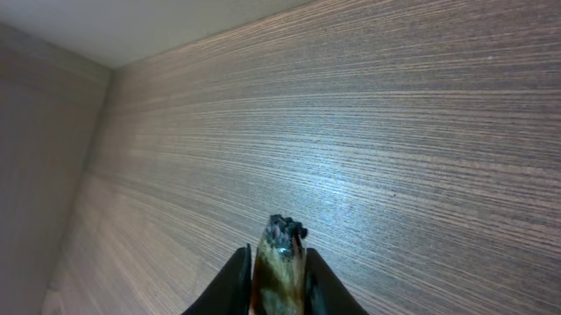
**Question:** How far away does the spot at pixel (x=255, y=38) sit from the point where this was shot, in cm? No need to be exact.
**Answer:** It's about 33 cm away.

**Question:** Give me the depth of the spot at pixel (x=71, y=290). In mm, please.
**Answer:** It's about 581 mm away.

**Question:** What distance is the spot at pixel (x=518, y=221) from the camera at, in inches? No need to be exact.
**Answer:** 5 in.

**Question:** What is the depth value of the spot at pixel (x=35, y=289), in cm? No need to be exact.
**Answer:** Maybe 70 cm.

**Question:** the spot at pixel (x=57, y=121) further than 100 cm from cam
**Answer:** no

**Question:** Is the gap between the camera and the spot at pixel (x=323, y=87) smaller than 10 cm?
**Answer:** no

